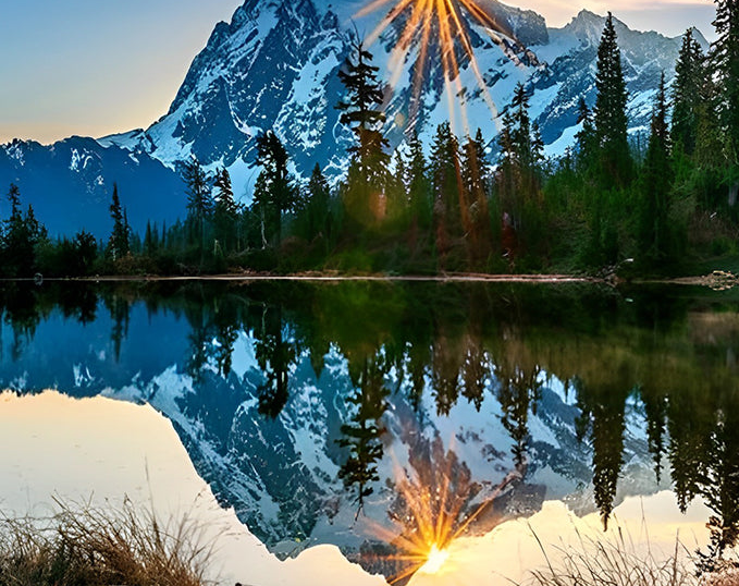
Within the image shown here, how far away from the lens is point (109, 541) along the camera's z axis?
8583 mm

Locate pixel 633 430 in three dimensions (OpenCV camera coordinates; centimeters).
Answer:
(508, 264, 1566)

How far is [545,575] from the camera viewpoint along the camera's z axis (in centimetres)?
907

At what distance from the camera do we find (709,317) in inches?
1383

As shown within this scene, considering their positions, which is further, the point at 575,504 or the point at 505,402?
the point at 505,402

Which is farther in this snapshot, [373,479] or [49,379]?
[49,379]

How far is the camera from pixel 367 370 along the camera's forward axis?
24509mm

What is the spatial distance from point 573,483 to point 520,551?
336 cm

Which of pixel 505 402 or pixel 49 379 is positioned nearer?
pixel 505 402

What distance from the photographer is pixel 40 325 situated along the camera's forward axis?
40320 mm

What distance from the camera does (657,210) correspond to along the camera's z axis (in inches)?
2503

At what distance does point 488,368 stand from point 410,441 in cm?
782

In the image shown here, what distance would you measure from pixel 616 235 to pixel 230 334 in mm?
44225

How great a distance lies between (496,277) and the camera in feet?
259

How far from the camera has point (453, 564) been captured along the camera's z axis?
9731 millimetres

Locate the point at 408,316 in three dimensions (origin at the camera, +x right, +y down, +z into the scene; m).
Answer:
(1.85, 1.11, 38.98)

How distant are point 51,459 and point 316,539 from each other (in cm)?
659

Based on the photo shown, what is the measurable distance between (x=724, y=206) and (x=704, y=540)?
66653 mm

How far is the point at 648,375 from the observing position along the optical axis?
2122cm

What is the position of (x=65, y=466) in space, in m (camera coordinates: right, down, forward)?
(-5.23, 3.01, 14.62)

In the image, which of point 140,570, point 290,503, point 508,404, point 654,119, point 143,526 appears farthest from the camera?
point 654,119

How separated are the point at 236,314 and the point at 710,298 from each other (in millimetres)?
26786

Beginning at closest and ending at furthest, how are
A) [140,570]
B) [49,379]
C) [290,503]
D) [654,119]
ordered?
1. [140,570]
2. [290,503]
3. [49,379]
4. [654,119]
